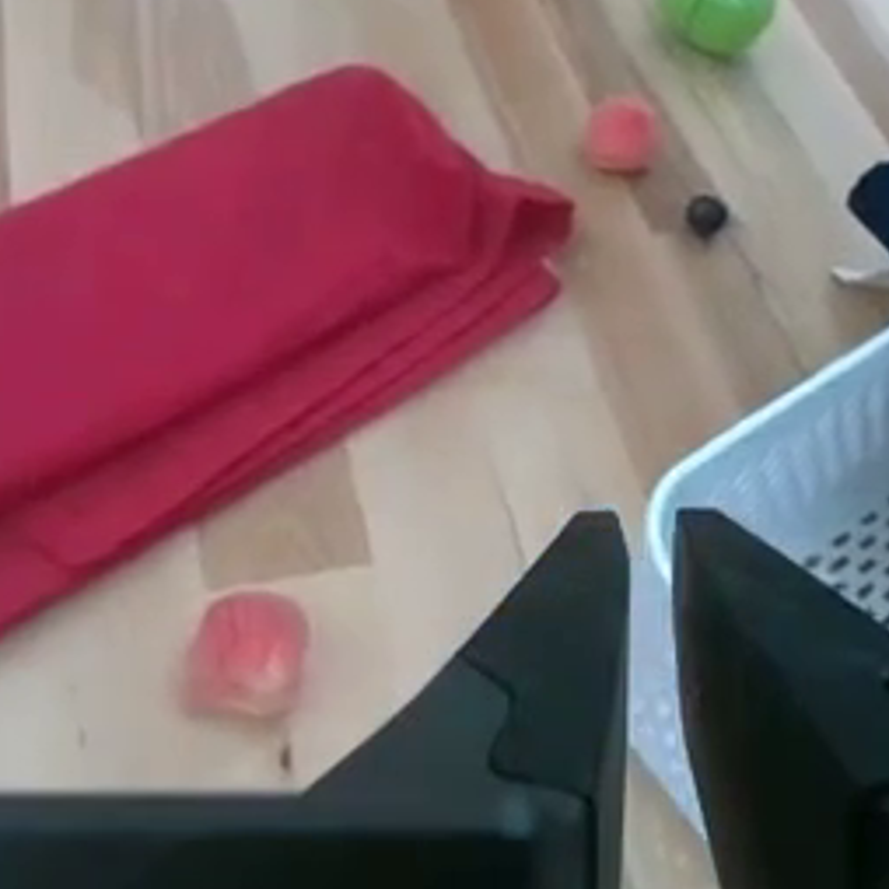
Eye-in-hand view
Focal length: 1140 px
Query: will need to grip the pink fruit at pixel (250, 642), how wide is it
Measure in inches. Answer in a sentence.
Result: The true width of the pink fruit at pixel (250, 642) is 1 inch.
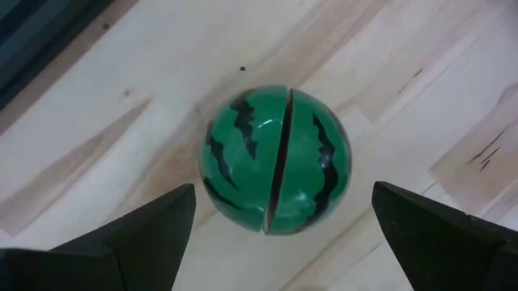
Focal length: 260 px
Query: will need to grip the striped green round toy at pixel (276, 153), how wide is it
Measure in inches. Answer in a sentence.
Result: The true width of the striped green round toy at pixel (276, 153) is 2 inches.
